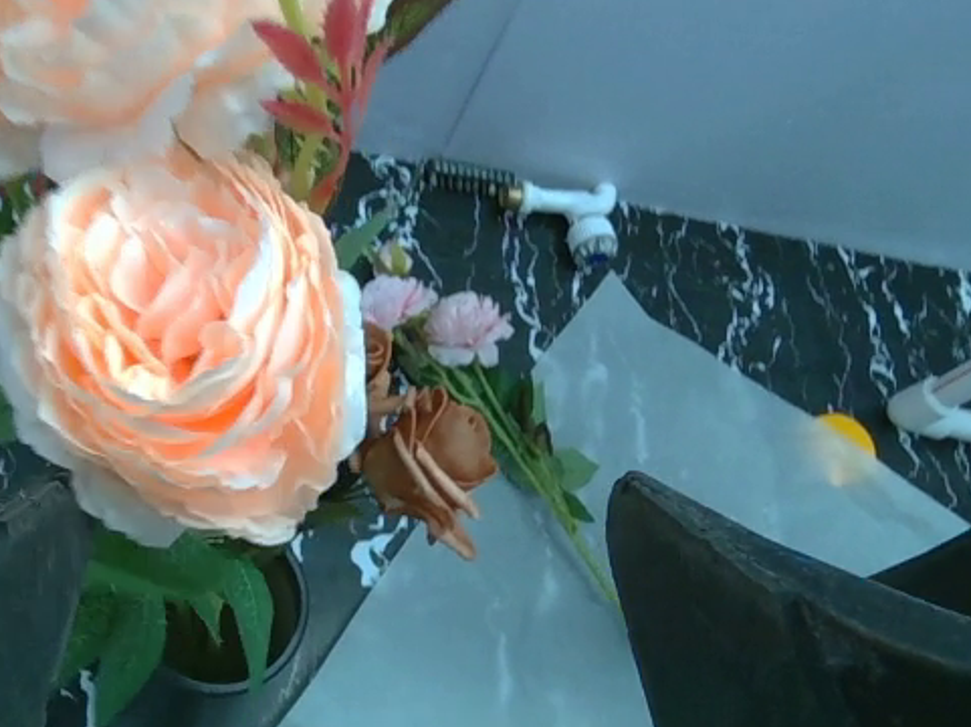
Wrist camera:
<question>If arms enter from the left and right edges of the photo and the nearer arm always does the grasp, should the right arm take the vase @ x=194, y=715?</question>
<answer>no</answer>
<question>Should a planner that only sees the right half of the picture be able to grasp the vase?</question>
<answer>no</answer>
